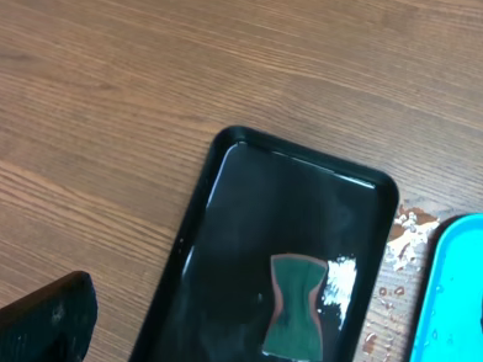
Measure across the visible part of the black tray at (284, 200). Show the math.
Physical span ~ 20.0 cm
Edge pixels: (174, 245), (367, 309)
Apparent span = sqrt((367 - 174)**2 + (309 - 245)**2) = 203 px
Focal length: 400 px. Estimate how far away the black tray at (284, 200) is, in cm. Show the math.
Distance from the camera = focal length * physical span / apparent span = 400 * 20.0 / 203 = 39.4 cm
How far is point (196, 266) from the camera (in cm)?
40.2
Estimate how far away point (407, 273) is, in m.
0.40
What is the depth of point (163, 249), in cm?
40.9
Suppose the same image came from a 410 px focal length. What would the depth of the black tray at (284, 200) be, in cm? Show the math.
Distance from the camera = focal length * physical span / apparent span = 410 * 20.0 / 203 = 40.4 cm
